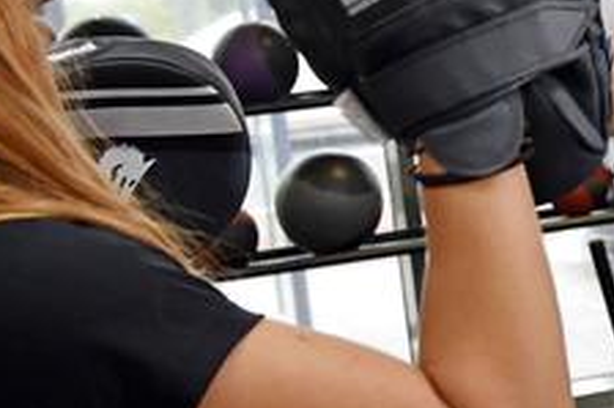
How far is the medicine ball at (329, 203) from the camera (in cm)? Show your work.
Edge pixels: (275, 203), (383, 203)
True size ≈ 26.3 cm
Apparent size = 383 − 275 = 108 px
Focal length ≈ 1540 px
Distance = focal length × true size ÷ apparent size = 1540 × 26.3 ÷ 108 = 375.0 cm
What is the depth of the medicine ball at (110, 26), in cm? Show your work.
Edge pixels: (64, 36), (145, 33)
True size ≈ 17.1 cm
Apparent size = √((145 − 64)² + (36 − 33)²) = 81 px
Distance = focal length × true size ÷ apparent size = 1540 × 17.1 ÷ 81 = 325.1 cm
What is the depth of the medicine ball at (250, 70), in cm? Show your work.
Edge pixels: (234, 26), (284, 101)
True size ≈ 21.8 cm
Apparent size = √((284 − 234)² + (101 − 26)²) = 90 px
Distance = focal length × true size ÷ apparent size = 1540 × 21.8 ÷ 90 = 373.0 cm
